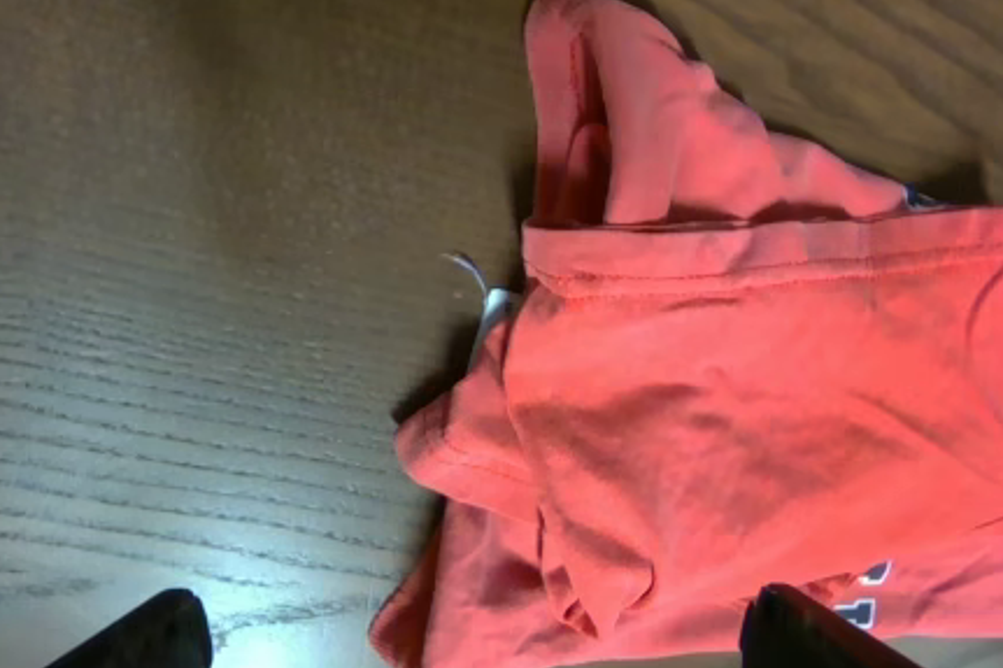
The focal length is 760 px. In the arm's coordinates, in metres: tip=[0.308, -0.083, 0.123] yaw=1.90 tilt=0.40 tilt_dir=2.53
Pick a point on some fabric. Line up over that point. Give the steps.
Fabric: pixel (831, 392)
Going straight down, the gripper lands at: (324, 375)
Error right in the picture ≈ 0.167 m
Error up in the picture ≈ -0.014 m
Picture right, in the arm's axes = (cos(yaw), sin(yaw)) = (cos(1.90), sin(1.90)) = (-0.323, 0.946)
Picture up, in the arm's axes = (-sin(yaw), cos(yaw)) = (-0.946, -0.323)
Move = error right × picture right + error up × picture up = 0.167 × (-0.323, 0.946) + (-0.014) × (-0.946, -0.323) = (-0.041, 0.163) m
New position = tip + move = (0.308, -0.083) + (-0.041, 0.163) = (0.267, 0.080) m
Distance to move = √((-0.041)² + 0.163²) = 0.168 m
Lined up to begin with (within 0.02 m)? 0.168 ≥ 0.02, so no
